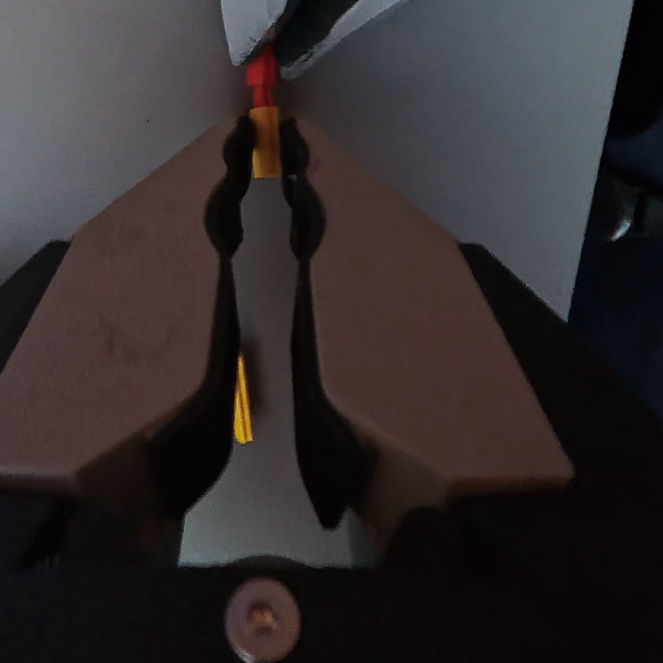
> Where along the depth axis is the spot at (169, 419), counting from the camera? (Unit: mm)
72 millimeters
> What's the straight distance from the spot at (495, 254) over to the spot at (93, 401)? (Unit: mm)
154 millimeters
> What is the distance between the camera and the spot at (111, 509)? (Unit: mm)
69 millimeters
> How far is the spot at (169, 419) to the spot at (34, 24)? (Unit: mm)
94 millimeters
> The spot at (345, 118) is how far from the spot at (111, 509)? (Unit: mm)
120 millimeters
> Is it the case that the spot at (345, 118) is closer to the camera than the spot at (495, 254)? (Y/N)
Y
> please estimate depth for the spot at (430, 321)
(Unit: mm)
85 millimeters
> From the camera's point of view, is the spot at (34, 24) more than 230 millimeters away? (Y/N)
N
